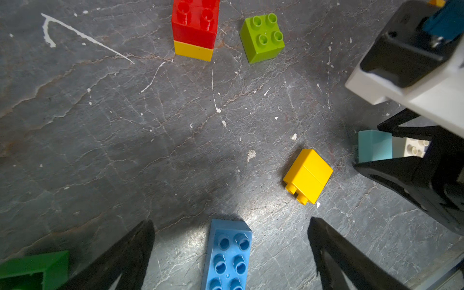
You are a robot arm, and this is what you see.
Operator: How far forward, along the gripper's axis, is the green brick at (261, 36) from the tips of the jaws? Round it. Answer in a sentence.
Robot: To be level with the green brick at (261, 36), the gripper must still advance 0.11 metres.
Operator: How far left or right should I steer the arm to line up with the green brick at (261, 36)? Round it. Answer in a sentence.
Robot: The sideways correction needed to align the end effector with the green brick at (261, 36) is 0.03 metres to the right.
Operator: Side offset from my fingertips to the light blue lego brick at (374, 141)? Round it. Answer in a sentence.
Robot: The side-to-side move that centers the gripper on the light blue lego brick at (374, 141) is 0.16 metres to the right.
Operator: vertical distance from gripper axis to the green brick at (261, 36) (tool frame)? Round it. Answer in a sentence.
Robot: To bring the jaws onto the green brick at (261, 36) vertically in the wrist view, the gripper should travel 0.10 metres up.
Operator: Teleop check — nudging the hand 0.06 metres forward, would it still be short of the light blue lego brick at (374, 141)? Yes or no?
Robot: yes
